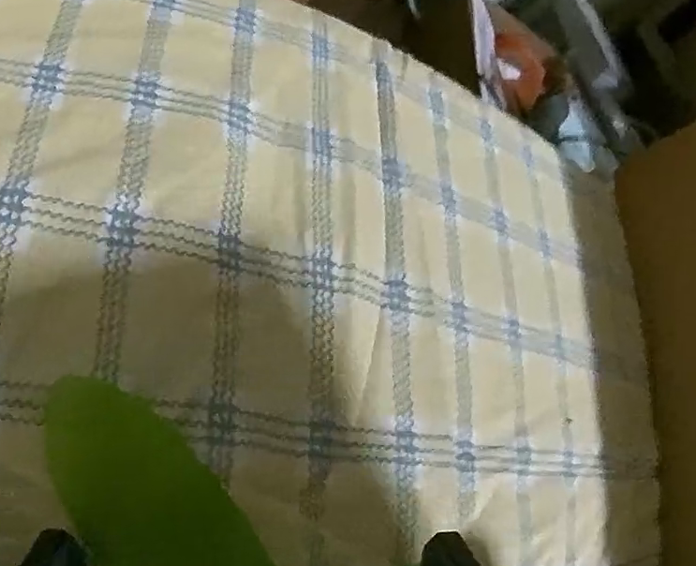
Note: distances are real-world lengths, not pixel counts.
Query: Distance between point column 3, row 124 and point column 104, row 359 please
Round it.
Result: 7 centimetres.
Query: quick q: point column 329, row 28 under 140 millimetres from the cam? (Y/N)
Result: N.
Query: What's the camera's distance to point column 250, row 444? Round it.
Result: 14 centimetres.
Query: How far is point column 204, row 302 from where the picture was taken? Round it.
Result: 14 centimetres.
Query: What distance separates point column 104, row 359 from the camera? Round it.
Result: 12 centimetres.
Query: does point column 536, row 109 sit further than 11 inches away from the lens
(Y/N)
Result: Y.
